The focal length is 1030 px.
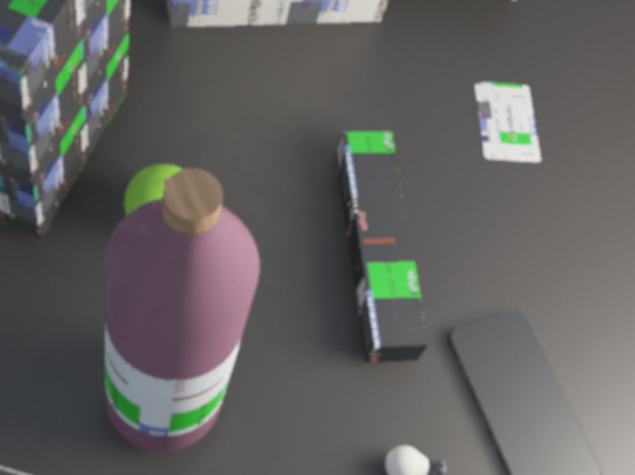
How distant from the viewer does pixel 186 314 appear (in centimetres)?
56.4

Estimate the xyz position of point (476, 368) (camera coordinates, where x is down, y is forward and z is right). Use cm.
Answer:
(10.8, 84.2, 13.0)

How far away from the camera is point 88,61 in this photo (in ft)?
2.52

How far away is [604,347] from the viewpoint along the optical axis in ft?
2.90

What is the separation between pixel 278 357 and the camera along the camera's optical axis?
2.706 ft

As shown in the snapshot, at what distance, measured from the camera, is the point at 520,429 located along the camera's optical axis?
82.4 cm

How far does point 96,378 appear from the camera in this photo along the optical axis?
790 millimetres

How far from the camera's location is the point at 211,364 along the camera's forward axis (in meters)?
0.63

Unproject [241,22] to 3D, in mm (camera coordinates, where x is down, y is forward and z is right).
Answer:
(-202, 970, -72)

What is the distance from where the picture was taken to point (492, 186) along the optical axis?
0.94 meters

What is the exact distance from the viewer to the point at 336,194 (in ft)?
2.97
